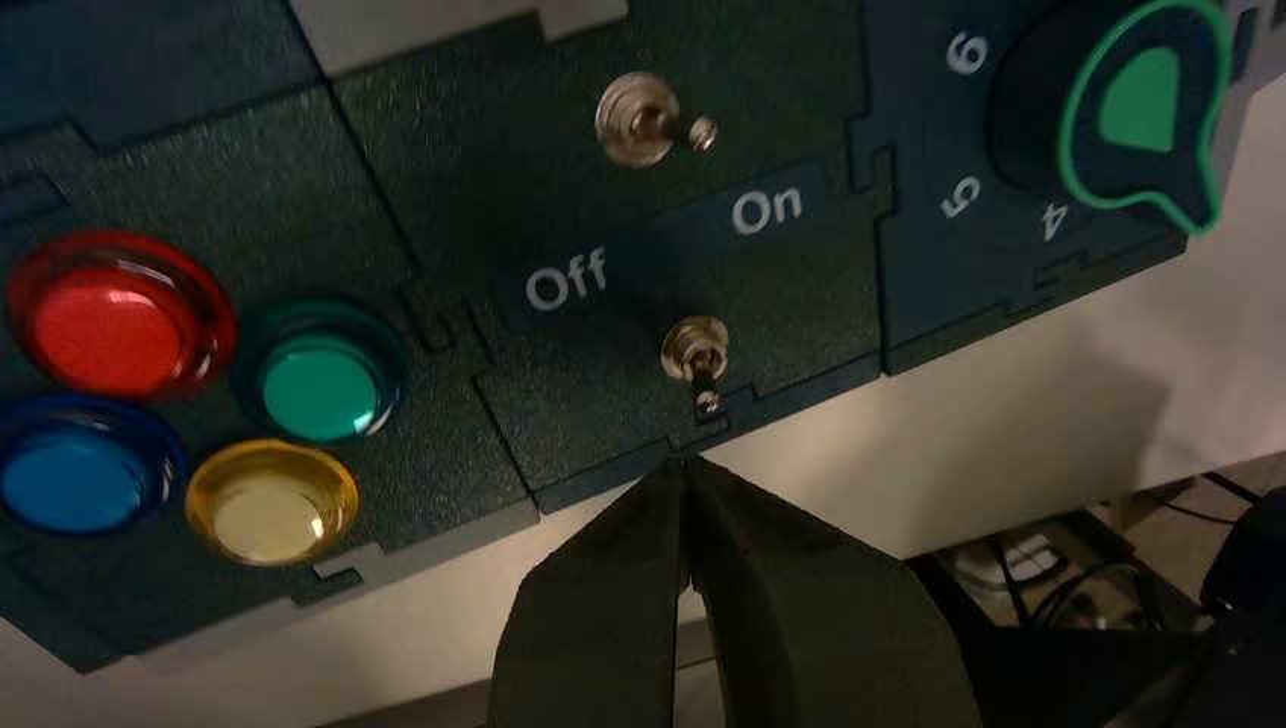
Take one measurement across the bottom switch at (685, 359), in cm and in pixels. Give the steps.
Real span ≈ 1.6 cm
Endpoints: (660, 353), (726, 369)
Span in the image = √((726 − 660)² + (369 − 353)²) = 68 px
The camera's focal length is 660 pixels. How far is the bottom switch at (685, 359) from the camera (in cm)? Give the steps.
Depth = focal length × real span / span in the image = 660 × 1.6 / 68 = 15.5 cm
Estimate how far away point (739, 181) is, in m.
0.139
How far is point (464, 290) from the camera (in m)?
0.133
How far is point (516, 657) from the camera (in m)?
0.070
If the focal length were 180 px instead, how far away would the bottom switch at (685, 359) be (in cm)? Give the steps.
Depth = focal length × real span / span in the image = 180 × 1.6 / 68 = 4.2 cm
